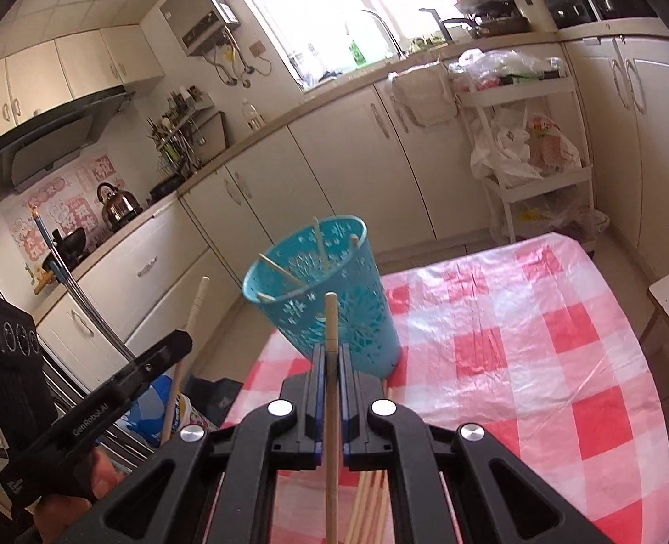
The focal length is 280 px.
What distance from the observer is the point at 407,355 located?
0.31 meters

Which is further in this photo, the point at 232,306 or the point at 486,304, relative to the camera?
the point at 232,306

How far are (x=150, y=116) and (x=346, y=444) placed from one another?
2.25m

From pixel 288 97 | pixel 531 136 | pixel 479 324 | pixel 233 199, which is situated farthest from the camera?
pixel 288 97

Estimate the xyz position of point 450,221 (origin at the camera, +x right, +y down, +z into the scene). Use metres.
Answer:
(0.461, -0.205, 1.051)

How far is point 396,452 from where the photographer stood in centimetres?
6.0

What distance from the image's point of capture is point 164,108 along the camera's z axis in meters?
1.48

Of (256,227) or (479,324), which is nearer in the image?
(479,324)

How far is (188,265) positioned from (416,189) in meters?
1.13

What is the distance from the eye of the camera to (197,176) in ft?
4.00

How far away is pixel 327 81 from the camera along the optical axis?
4.227 feet

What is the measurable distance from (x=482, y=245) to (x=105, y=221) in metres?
1.90

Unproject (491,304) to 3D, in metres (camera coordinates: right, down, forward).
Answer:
(0.187, 0.037, 0.299)

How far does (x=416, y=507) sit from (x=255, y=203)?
4.303ft

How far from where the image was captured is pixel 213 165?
115.9 cm

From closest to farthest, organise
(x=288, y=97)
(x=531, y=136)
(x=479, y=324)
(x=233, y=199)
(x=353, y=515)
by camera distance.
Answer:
1. (x=353, y=515)
2. (x=479, y=324)
3. (x=531, y=136)
4. (x=233, y=199)
5. (x=288, y=97)

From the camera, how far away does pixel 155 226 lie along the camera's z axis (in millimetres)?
1159

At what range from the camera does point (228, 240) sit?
1.42 metres

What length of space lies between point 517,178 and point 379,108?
0.52m

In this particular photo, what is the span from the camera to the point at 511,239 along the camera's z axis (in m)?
0.75

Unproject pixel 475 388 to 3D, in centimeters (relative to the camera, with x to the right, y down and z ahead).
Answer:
(13.5, 11.0, 23.0)

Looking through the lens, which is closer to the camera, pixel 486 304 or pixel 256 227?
pixel 486 304

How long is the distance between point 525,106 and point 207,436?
33.07 inches
